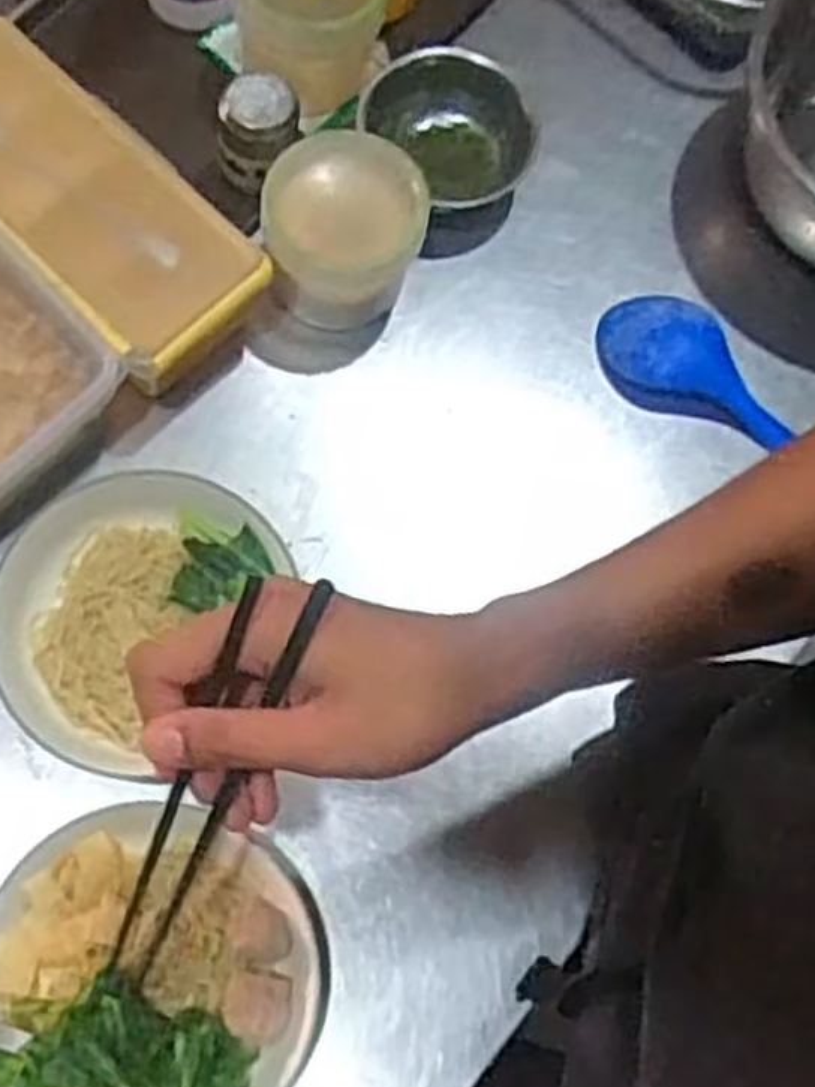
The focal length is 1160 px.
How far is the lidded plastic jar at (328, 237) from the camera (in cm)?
75.3
